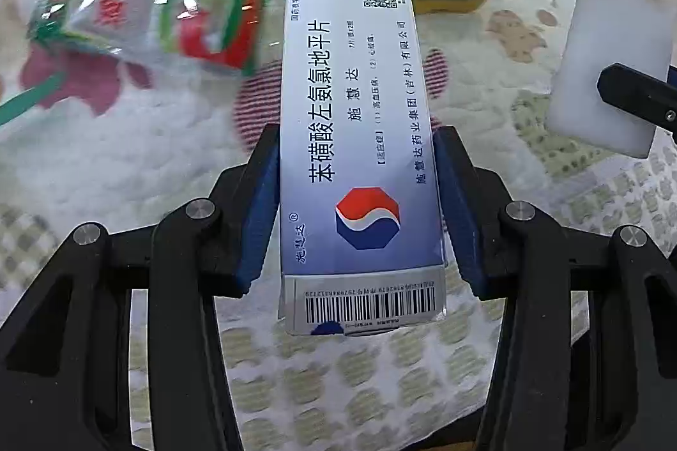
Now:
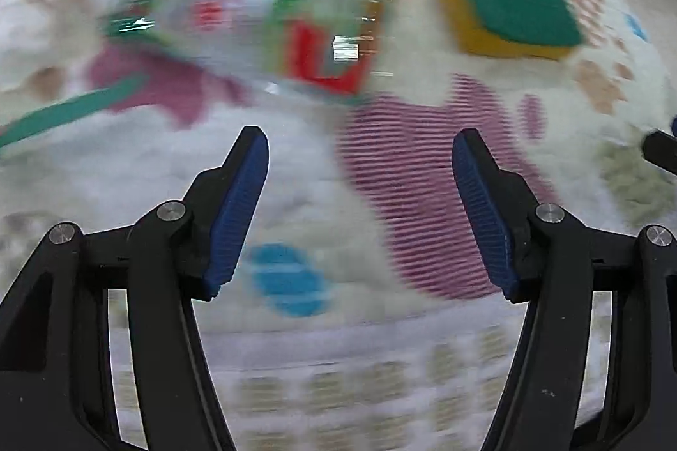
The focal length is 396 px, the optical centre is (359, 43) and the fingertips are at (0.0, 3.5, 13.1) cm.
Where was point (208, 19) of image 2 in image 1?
[112, 13]
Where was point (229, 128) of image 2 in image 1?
[139, 109]
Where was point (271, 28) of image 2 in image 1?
[165, 14]
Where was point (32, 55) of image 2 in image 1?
out of view
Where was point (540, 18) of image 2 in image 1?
out of view
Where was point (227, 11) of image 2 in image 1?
[128, 4]
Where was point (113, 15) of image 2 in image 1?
[36, 21]
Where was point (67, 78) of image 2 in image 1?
[6, 84]
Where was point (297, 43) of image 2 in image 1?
[190, 24]
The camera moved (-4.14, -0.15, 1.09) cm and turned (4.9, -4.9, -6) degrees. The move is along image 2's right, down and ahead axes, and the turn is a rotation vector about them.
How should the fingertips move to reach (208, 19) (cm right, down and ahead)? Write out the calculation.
Same point in image 1: (112, 13)
Lens distortion: too large to triangulate
Estimated depth ≈ 17.7 cm
Right of the camera ≈ -7.1 cm
Down from the camera ≈ -1.1 cm
From the fingertips = (right, down, depth) - fingertips = (-7.1, -1.1, 17.7) - (0.0, 3.5, 13.1) = (-7.1, -4.6, 4.6) cm
Would the fingertips close on that exact spot? no
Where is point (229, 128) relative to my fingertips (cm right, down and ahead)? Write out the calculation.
Same point in image 1: (139, 109)
Lens distortion: too large to triangulate
Estimated depth ≈ 17.5 cm
Right of the camera ≈ -6.1 cm
Down from the camera ≈ 4.0 cm
From the fingertips = (right, down, depth) - fingertips = (-6.1, 4.0, 17.5) - (0.0, 3.5, 13.1) = (-6.1, 0.5, 4.4) cm
Would the fingertips close on that exact spot? no
